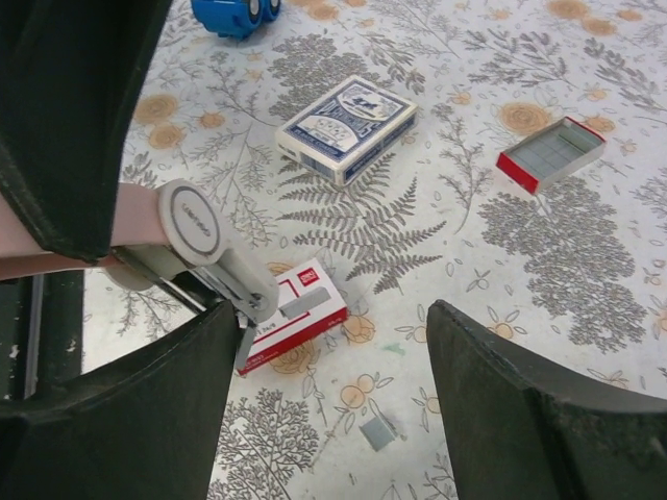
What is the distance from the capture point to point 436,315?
13.6cm

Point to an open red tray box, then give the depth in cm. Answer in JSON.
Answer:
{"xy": [550, 154], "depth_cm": 31.6}

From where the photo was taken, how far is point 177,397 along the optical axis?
94 millimetres

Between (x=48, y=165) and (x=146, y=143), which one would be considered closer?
(x=48, y=165)

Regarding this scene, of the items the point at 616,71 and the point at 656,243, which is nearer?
the point at 656,243

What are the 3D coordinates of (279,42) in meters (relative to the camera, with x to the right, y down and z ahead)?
(-0.052, -0.200, 0.434)

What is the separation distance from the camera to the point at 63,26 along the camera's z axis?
9.3cm

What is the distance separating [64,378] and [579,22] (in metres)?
0.513

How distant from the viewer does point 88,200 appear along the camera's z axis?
90 mm

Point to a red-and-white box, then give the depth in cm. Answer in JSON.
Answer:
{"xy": [293, 313], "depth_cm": 24.5}

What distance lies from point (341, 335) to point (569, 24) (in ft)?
1.261

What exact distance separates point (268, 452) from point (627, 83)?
39.2 centimetres

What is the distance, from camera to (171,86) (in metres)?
0.401

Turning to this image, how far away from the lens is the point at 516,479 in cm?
7.6

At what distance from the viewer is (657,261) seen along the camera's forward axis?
0.270m

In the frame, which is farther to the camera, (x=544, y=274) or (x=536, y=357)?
(x=544, y=274)

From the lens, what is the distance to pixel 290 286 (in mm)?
255

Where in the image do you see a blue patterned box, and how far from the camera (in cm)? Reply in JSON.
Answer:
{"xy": [345, 127], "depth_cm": 32.6}

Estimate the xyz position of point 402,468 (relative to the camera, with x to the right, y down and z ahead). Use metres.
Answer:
(0.033, 0.103, 0.211)

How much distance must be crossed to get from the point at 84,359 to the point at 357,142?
0.219m
